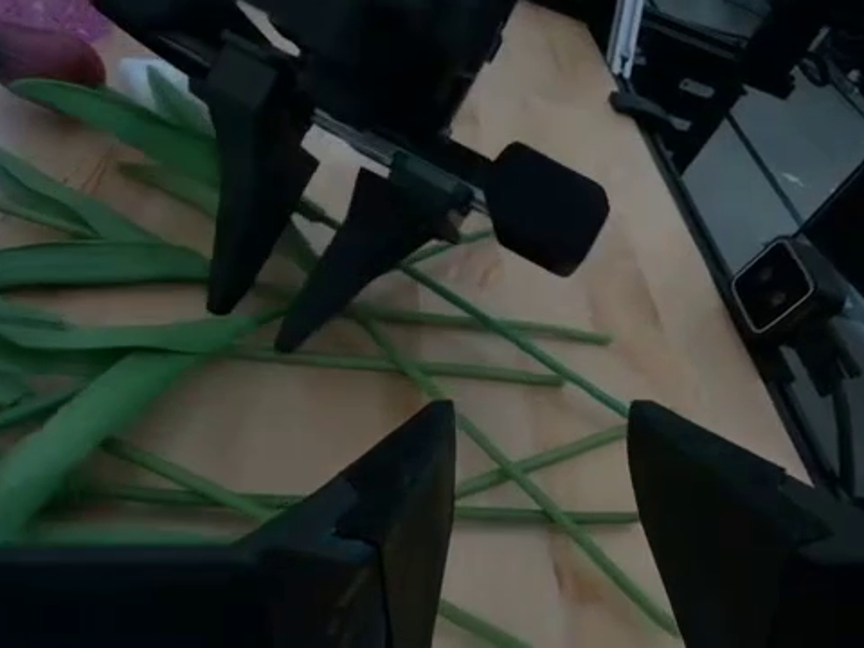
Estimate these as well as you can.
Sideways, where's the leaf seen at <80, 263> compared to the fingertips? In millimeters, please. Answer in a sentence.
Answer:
Lining my fingers up with the leaf seen at <80, 263> takes a sideways move of 164 millimeters to the left.
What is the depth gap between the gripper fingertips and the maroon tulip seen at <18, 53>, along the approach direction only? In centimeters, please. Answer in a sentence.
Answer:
Looking down the gripper's axis, the fingertips are behind the maroon tulip seen at <18, 53> by 16.2 centimeters.
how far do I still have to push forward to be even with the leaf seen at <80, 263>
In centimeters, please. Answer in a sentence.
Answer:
For the fingertips to be even with the leaf seen at <80, 263>, the arm must advance 11.2 centimeters.
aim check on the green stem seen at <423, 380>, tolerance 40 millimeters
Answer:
No
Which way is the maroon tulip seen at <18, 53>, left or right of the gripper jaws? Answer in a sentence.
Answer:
The side of the gripper that the maroon tulip seen at <18, 53> is on is the left.
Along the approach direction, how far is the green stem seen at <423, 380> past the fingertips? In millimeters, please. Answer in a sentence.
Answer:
Looking down the gripper's axis, the fingertips are behind the green stem seen at <423, 380> by 117 millimeters.
